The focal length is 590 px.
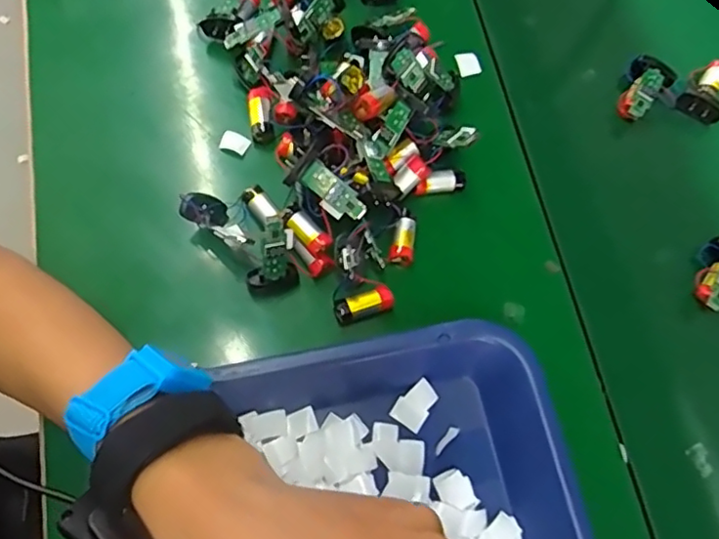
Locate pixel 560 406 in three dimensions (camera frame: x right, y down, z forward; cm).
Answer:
(13.1, 9.0, 39.0)

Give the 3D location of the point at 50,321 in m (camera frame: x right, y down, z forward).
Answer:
(-0.148, 0.025, 0.278)

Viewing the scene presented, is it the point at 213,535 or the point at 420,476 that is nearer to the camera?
the point at 213,535

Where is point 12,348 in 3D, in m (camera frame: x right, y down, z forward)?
(-0.163, 0.037, 0.272)

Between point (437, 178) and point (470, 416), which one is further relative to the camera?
point (437, 178)

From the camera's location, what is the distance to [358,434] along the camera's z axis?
1.152 feet

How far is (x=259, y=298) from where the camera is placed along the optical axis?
37.9 centimetres

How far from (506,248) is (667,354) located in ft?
2.523

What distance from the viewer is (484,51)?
1.515 ft

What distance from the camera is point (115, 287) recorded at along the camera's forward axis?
360 millimetres

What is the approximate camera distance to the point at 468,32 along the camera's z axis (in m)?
0.466

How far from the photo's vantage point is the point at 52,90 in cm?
41.0

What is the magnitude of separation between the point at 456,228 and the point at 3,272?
0.279 m

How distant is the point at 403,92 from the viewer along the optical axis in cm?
37.6

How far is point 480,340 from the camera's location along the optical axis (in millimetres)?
347

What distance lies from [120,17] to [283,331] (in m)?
0.270

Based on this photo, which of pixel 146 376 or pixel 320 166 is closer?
pixel 146 376

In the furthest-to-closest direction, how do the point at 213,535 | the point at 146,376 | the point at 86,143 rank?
1. the point at 86,143
2. the point at 146,376
3. the point at 213,535

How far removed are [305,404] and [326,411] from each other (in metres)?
0.014

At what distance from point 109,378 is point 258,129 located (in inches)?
8.46

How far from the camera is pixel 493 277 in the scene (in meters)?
0.403

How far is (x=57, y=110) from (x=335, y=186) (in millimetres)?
212

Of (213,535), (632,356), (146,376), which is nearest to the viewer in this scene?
(213,535)
